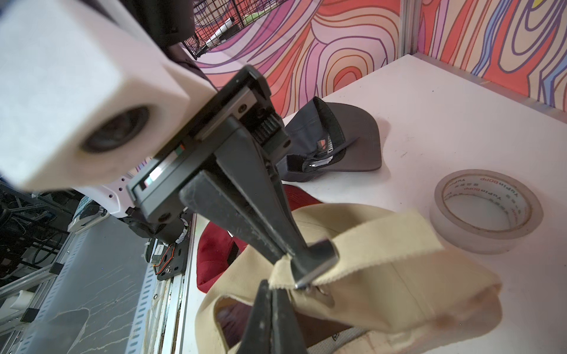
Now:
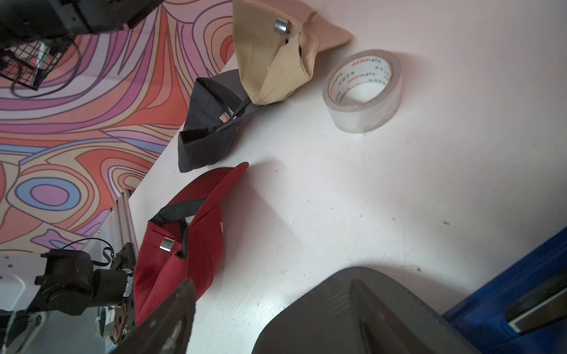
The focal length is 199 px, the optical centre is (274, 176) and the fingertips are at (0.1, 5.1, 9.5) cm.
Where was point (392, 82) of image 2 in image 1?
[524, 228]
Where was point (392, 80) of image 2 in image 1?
[524, 226]
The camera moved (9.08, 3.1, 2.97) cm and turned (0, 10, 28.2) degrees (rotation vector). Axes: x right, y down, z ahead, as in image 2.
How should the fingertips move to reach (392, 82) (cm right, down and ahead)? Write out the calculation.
In image 1: (524, 228)
Lens distortion: small
Without the rotation = (524, 228) rotated by (0, -10, -28.2) degrees = (446, 123)
Shift in x = 446 - 392 = 54 px
Pixels from centre = 446 - 274 = 172 px
Depth = (focal length × move right - pixels from centre × move ahead) / shift = (199 × 9.08 - 172 × 2.97) / 54 = (1806.92 - 510.84) / 54 = 1296.08 / 54 = 24.0 cm
Right of the camera ≈ 14.3 cm
Down from the camera ≈ -10.7 cm
From the fingertips = (right, down, depth) - fingertips = (14.3, -10.7, 24.0) - (0.1, 5.1, 9.5) = (14.2, -15.8, 14.5) cm
Between the fingers? no
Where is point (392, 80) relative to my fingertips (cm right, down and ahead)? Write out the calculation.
In image 1: (524, 226)
Lens distortion: small
Without the rotation = (524, 226) rotated by (0, -10, -28.2) degrees = (446, 122)
Shift in x = 446 - 392 = 54 px
Pixels from centre = 446 - 274 = 172 px
Depth = (focal length × move right - pixels from centre × move ahead) / shift = (199 × 9.08 - 172 × 2.97) / 54 = (1806.92 - 510.84) / 54 = 1296.08 / 54 = 24.0 cm
Right of the camera ≈ 14.3 cm
Down from the camera ≈ -10.9 cm
From the fingertips = (right, down, depth) - fingertips = (14.3, -10.9, 24.0) - (0.1, 5.1, 9.5) = (14.2, -16.0, 14.5) cm
Between the fingers? no
